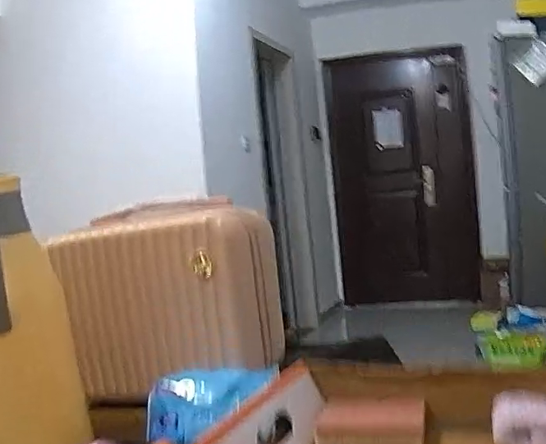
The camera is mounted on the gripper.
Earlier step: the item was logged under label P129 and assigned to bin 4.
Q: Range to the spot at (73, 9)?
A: The camera is 10.8 ft from the spot at (73, 9).
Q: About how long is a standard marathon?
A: A standard marathon is about 42.2 kilometres long.
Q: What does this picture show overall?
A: It shows the inside of a home, with luggage and assorted household items in front and an entrance area behind.
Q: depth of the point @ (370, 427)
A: The camera is 1.7 ft from the point @ (370, 427).
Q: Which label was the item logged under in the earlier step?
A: Label P129
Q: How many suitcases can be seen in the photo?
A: There is one suitcase.
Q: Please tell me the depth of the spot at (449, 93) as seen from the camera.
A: The camera is 15.6 ft from the spot at (449, 93).
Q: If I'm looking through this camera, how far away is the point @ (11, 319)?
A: That's 1.8 ft.
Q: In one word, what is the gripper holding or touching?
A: Nothing
